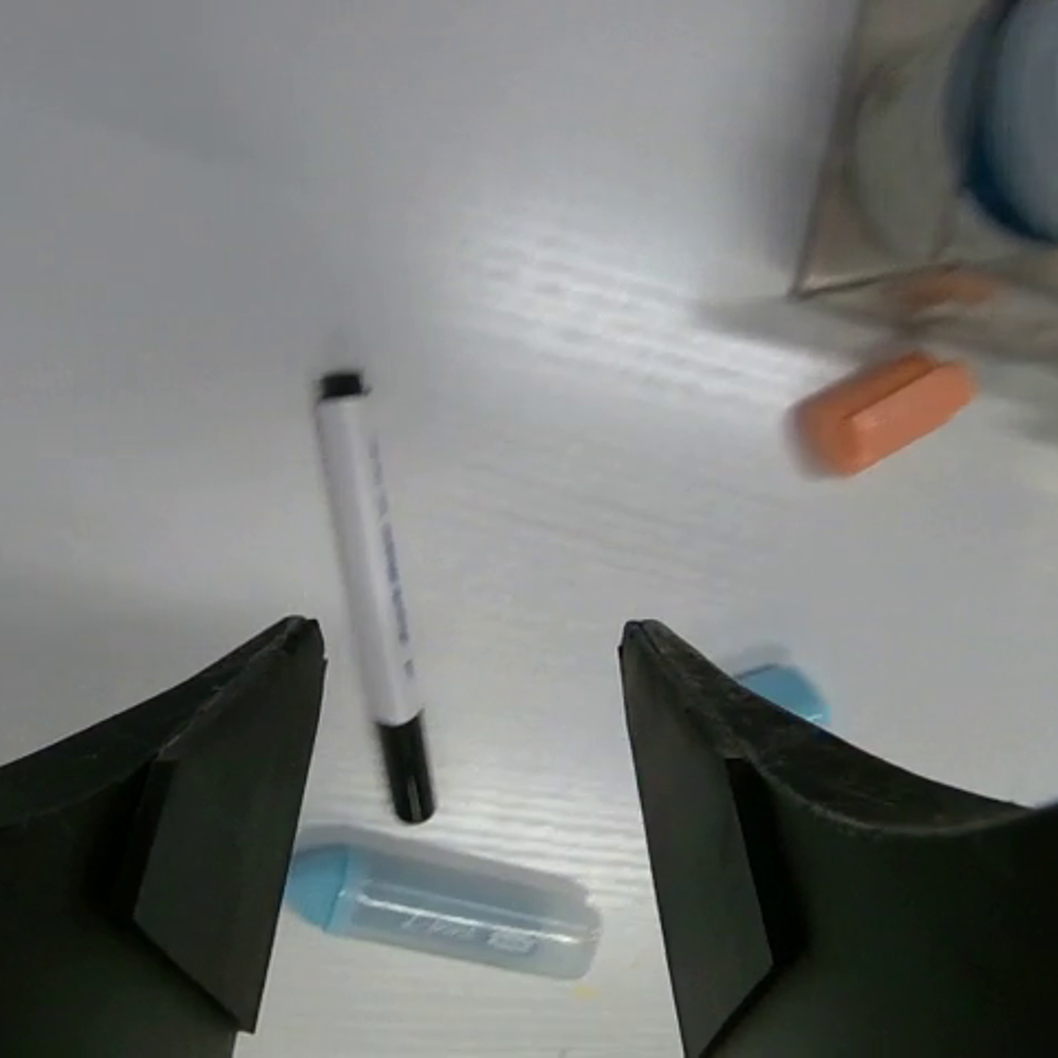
the orange cap at (x=895, y=402) aperture needed = 2.4 cm.
the orange cap at (x=895, y=402) real-world length = 4.9 cm.
depth to the orange cap at (x=895, y=402) = 23.9 cm.
